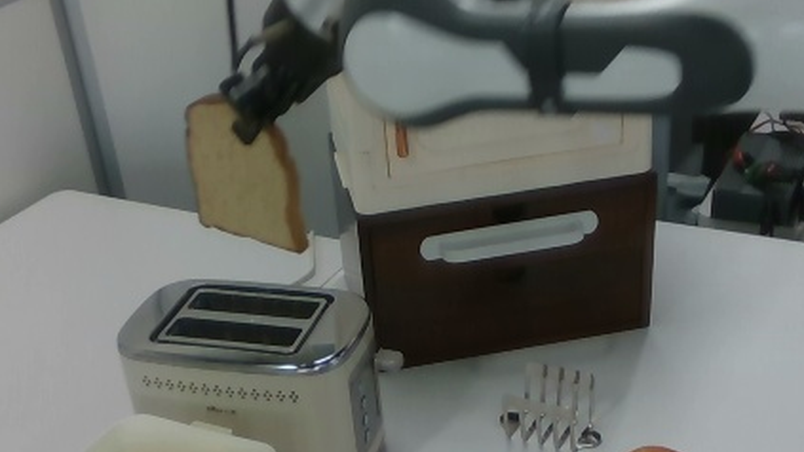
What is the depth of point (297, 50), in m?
0.873
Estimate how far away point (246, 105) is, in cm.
90.5
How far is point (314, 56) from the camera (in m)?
0.874
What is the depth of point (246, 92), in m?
0.906
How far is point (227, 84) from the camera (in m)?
0.903
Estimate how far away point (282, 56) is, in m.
0.884
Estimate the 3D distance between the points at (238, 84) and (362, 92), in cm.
20.5
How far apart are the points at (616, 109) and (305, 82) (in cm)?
35.2
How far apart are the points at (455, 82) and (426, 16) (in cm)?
4.2
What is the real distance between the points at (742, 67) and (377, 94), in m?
0.219
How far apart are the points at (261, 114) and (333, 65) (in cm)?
10.0
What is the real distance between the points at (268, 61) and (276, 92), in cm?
4.2
